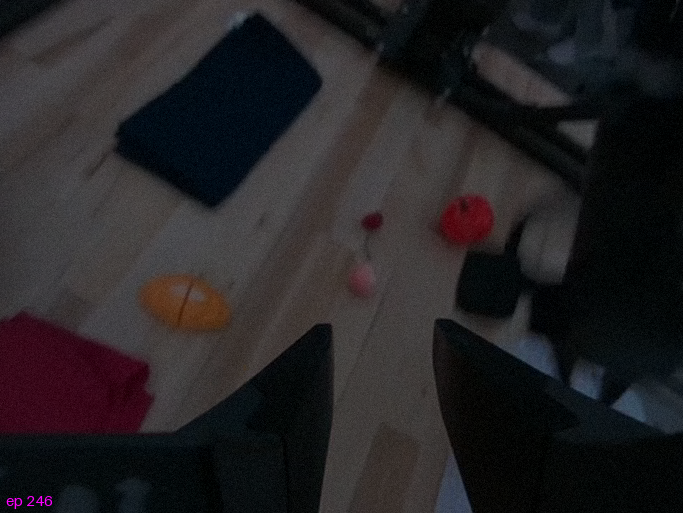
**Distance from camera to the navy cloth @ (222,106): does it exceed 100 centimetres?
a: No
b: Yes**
a

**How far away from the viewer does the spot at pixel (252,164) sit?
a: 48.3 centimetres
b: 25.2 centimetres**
a

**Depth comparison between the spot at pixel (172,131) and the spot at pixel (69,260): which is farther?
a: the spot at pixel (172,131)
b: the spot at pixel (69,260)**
a

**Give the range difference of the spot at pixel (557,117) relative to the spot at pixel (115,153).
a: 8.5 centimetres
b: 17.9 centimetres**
b

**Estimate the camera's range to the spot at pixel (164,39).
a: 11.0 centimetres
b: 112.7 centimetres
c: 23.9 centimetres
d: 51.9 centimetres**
d

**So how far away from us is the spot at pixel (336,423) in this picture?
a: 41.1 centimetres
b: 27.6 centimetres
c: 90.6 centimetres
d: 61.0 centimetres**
a

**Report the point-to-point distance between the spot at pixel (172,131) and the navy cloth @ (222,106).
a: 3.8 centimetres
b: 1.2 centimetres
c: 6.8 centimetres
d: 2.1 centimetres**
c

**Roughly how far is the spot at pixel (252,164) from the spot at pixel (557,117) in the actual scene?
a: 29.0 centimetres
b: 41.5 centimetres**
b

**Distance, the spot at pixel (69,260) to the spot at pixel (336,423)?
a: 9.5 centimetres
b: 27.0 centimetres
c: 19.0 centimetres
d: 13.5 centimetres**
b

